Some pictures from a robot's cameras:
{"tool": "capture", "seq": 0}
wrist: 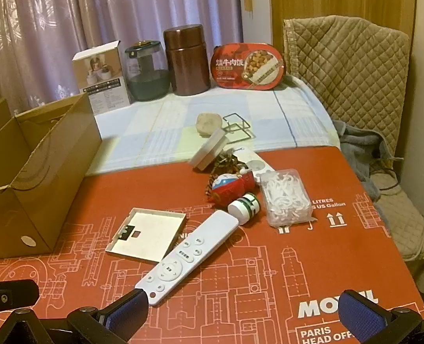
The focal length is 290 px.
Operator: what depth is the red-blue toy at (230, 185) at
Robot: From where the picture was taken, the red-blue toy at (230, 185) is about 38.6 cm away.
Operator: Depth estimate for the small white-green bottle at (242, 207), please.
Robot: The estimated depth of the small white-green bottle at (242, 207) from the camera is 36.6 cm.
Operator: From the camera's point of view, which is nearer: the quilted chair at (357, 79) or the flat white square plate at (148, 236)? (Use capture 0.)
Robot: Weighing the quilted chair at (357, 79) against the flat white square plate at (148, 236) for camera distance, the nearer is the flat white square plate.
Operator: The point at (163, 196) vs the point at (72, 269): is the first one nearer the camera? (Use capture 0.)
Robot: Nope.
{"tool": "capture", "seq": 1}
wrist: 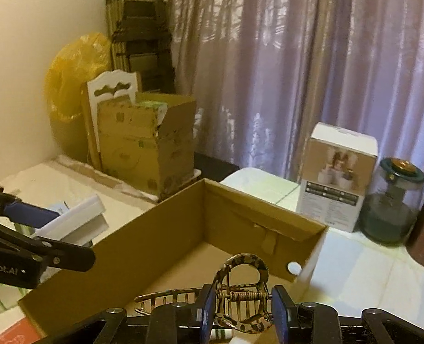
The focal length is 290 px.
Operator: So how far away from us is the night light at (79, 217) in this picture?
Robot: In this image, the depth of the night light at (79, 217) is roughly 20.7 cm.
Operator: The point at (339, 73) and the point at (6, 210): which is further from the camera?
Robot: In this photo, of the point at (339, 73) and the point at (6, 210), the more distant one is the point at (339, 73).
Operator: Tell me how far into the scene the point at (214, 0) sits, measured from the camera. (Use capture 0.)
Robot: The camera sees the point at (214, 0) at a depth of 146.5 cm.
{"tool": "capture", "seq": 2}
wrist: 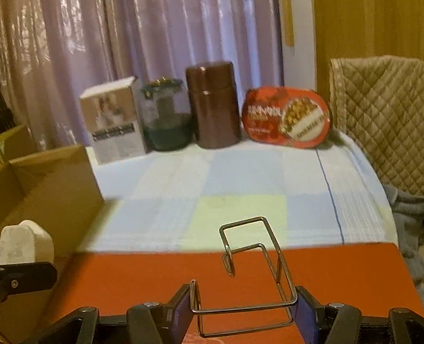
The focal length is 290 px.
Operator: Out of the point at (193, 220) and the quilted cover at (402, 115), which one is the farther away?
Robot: Measured from the camera, the farther of the point at (193, 220) and the quilted cover at (402, 115) is the quilted cover at (402, 115).
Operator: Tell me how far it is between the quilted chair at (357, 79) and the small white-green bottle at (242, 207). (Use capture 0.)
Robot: Straight-line distance, the quilted chair at (357, 79) to the small white-green bottle at (242, 207): 69.0 cm.
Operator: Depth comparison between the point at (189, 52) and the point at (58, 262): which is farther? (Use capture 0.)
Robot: Ranking the point at (189, 52) and the point at (58, 262) by depth, the farther comes out as the point at (189, 52).
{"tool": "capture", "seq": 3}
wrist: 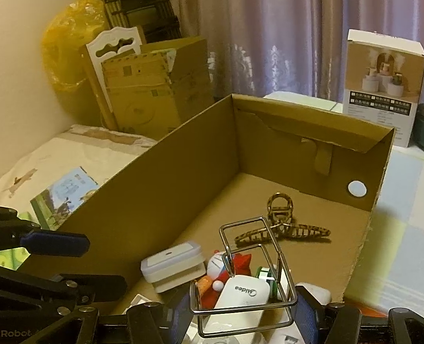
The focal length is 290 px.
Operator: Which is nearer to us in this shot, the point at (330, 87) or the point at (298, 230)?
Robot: From the camera's viewpoint, the closer of the point at (330, 87) and the point at (298, 230) is the point at (298, 230).
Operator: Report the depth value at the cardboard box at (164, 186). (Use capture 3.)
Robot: The photo places the cardboard box at (164, 186) at a depth of 32.0 cm.
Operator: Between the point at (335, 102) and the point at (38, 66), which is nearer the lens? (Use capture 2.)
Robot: Weighing the point at (38, 66) against the point at (335, 102) for camera distance, the nearer is the point at (335, 102).
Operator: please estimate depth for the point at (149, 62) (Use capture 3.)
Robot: The z-distance from the camera to the point at (149, 62) is 105.3 cm.
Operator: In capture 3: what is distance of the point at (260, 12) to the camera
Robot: The point at (260, 12) has a depth from the camera of 138.1 cm.
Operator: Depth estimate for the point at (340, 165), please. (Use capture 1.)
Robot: The range from the camera to the point at (340, 165) is 51.5 cm.
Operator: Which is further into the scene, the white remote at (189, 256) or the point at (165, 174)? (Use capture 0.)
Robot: Of the two, the white remote at (189, 256) and the point at (165, 174), the farther is the point at (165, 174).
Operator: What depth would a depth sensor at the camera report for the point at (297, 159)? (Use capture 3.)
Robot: The distance between the camera and the point at (297, 159) comes out to 36.6 cm.
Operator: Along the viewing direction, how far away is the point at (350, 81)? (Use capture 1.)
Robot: Looking through the camera, the point at (350, 81) is about 126.2 cm away.
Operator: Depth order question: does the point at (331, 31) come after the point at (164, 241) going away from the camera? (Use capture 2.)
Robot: Yep.
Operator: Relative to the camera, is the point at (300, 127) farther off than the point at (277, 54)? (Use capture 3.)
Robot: Nope.
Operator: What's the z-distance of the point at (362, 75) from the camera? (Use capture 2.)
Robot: The distance between the camera and the point at (362, 75) comes out to 60.5 cm.
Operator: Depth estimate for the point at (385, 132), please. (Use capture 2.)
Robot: From where the picture was taken, the point at (385, 132) is about 63.6 cm away.
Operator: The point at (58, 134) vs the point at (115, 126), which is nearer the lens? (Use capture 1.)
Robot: Comparing the point at (58, 134) and the point at (115, 126), the smaller distance from the camera belongs to the point at (115, 126).
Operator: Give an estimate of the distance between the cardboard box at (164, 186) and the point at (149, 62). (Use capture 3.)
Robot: Going straight from the cardboard box at (164, 186) to the point at (149, 62) covers 87.4 cm.
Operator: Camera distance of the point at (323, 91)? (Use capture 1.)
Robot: Looking through the camera, the point at (323, 91) is about 133.5 cm away.
